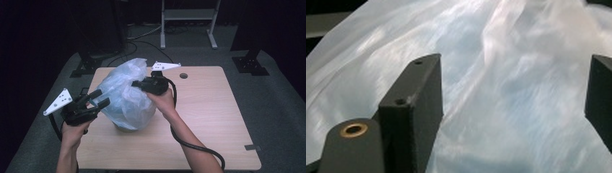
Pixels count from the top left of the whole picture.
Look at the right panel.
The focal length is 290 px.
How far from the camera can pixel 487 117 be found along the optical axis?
135 mm

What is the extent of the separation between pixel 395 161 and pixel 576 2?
129 millimetres

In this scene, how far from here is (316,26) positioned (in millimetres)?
1915

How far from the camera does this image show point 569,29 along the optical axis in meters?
0.149

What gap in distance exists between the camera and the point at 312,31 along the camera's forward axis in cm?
191.8

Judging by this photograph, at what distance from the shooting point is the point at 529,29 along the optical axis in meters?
0.155

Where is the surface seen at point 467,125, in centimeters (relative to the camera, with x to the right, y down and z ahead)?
(0.4, 1.7, 13.3)

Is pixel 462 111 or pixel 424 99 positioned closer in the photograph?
pixel 424 99

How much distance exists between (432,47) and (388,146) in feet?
0.274

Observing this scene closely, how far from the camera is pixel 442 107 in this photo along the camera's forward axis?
0.395 ft

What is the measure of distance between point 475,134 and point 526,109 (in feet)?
0.089

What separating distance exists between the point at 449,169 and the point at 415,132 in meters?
0.050

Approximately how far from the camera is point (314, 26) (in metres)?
1.913

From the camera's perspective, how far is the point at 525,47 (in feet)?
0.488

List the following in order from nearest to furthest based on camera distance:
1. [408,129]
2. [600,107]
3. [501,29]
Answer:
[408,129] → [600,107] → [501,29]

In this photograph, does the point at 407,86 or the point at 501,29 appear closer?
the point at 407,86

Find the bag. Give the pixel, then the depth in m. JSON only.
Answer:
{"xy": [508, 70], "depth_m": 0.144}

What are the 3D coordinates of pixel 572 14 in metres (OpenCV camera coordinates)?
(0.063, -0.040, 0.152)
